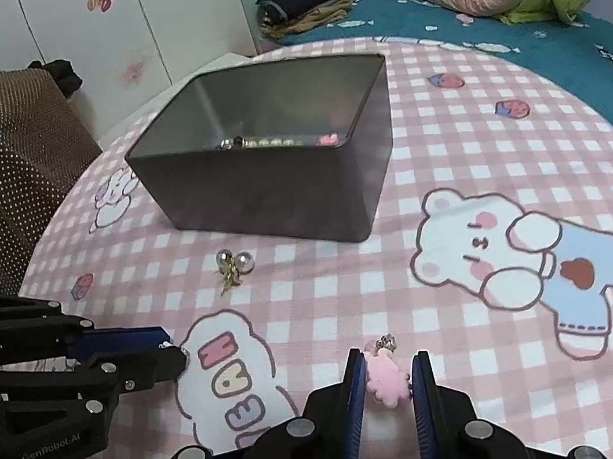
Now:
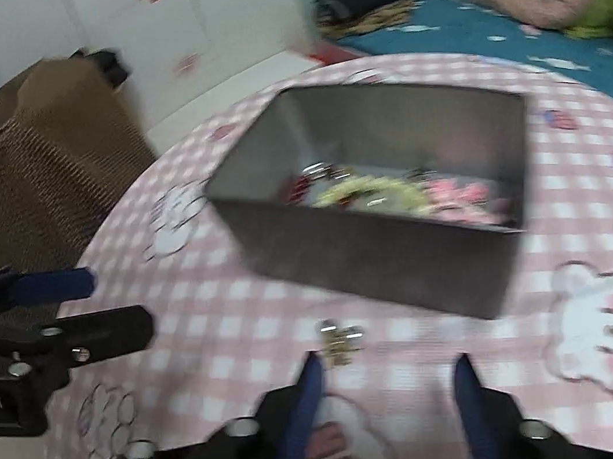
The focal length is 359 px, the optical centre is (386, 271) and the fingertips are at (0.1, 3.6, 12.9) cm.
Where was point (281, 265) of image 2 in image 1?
[194, 219]
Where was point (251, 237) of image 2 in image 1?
[161, 189]
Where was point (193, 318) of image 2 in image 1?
[124, 269]
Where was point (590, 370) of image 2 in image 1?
[454, 276]
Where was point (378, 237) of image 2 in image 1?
[253, 174]
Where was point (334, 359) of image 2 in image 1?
[228, 282]
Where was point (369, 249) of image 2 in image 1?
[251, 189]
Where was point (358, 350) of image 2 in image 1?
[248, 273]
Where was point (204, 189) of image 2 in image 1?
[129, 152]
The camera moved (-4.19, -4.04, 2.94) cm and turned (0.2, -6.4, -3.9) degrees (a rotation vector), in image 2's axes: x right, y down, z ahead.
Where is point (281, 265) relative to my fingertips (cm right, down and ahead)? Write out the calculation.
Match in image 1: (194, 219)
Lens distortion: too large to triangulate
Estimated depth: about 17.7 cm
Right of the camera = (x - centre x) * depth / focal length = (281 - 386) * 17.7 / 359 = -5.2 cm
Down from the camera = (y - centre y) * depth / focal length = (265 - 271) * 17.7 / 359 = -0.3 cm
From the fingertips = (right, down, depth) - fingertips = (-5.2, -0.3, 17.7) - (0.1, 3.6, 12.9) = (-5.3, -3.9, 4.8) cm
Is that point where the fingertips would close? no
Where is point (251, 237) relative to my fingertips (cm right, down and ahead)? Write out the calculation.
Match in image 1: (161, 189)
Lens distortion: too large to triangulate
Estimated depth: about 16.0 cm
Right of the camera: about -6.3 cm
Down from the camera: about -1.6 cm
From the fingertips = (right, down, depth) - fingertips = (-6.3, -1.6, 16.0) - (0.1, 3.6, 12.9) = (-6.4, -5.2, 3.1) cm
Is that point where the fingertips would close? no
